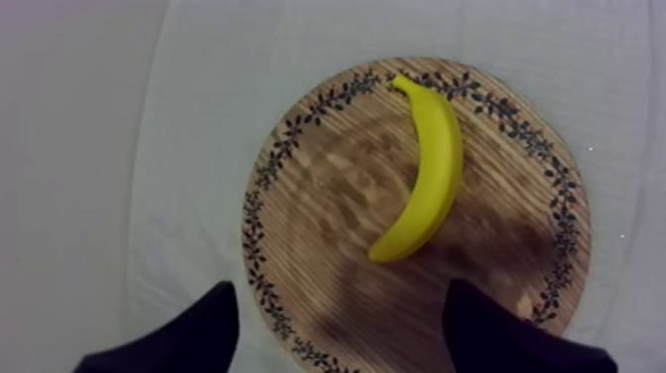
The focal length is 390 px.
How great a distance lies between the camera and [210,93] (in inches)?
17.33

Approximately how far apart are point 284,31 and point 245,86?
0.078 m

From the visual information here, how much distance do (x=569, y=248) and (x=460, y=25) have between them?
0.215 m

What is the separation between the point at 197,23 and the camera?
0.442m

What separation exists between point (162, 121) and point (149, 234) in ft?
0.506

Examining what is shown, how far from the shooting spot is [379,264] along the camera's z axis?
34.8 centimetres

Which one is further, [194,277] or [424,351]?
[194,277]

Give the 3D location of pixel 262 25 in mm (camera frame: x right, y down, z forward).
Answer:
(-81, -188, 406)

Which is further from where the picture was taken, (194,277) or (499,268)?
(194,277)

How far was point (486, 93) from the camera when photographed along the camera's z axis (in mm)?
296

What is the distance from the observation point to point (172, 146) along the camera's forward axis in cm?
46.3

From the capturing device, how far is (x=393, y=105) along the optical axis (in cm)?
33.5

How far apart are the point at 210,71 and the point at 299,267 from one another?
0.258 meters

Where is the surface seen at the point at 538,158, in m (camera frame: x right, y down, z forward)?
(0.167, -0.026, 0.279)

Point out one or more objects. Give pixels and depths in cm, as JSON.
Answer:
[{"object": "wooden board", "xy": [327, 198], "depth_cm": 36.6}, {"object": "banana", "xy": [426, 174], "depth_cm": 29.3}]

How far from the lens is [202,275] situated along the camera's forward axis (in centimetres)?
45.9

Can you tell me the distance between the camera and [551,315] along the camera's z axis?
274mm
